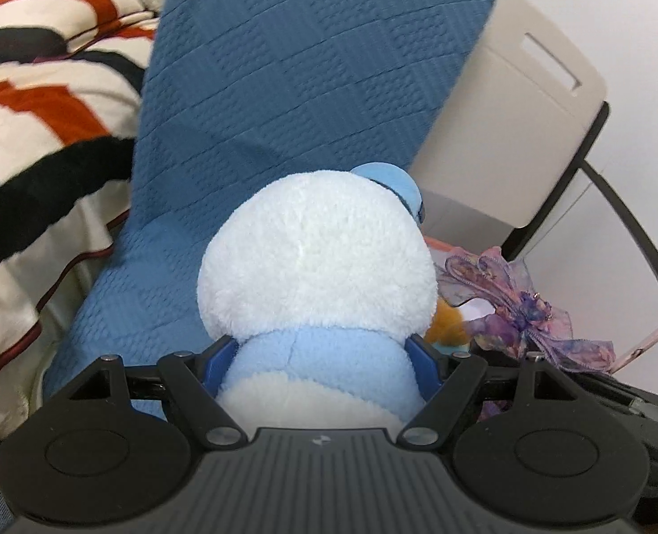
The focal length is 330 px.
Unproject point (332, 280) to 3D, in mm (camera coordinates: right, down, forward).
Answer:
(1, 5, 123)

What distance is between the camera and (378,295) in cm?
12.6

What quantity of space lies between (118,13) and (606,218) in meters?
1.149

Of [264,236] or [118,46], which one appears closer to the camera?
[264,236]

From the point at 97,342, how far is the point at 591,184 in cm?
88.9

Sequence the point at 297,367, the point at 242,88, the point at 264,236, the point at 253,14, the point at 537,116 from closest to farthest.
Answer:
the point at 297,367 → the point at 264,236 → the point at 253,14 → the point at 242,88 → the point at 537,116

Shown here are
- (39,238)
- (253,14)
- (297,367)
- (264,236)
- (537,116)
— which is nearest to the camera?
(297,367)

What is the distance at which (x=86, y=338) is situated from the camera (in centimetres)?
31.8

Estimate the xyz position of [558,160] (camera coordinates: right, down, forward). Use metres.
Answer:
(0.413, -0.189, 0.477)

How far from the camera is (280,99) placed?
1.227 ft

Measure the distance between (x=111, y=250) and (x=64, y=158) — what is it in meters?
0.141

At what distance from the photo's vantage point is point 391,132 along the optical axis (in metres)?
0.398

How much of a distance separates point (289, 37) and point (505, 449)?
41.3 cm

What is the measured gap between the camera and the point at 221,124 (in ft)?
1.280

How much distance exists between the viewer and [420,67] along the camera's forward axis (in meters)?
0.342

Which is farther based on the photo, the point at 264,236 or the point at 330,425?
the point at 264,236

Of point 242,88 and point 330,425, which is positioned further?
point 242,88

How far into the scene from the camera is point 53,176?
26.6 centimetres

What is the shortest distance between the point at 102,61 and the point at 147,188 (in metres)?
0.272

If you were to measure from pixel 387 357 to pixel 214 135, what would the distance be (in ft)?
1.281

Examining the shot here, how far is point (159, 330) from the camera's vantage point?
371mm

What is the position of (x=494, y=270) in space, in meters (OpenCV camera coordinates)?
(0.133, 0.003, 0.246)

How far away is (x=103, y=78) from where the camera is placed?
1.199 ft
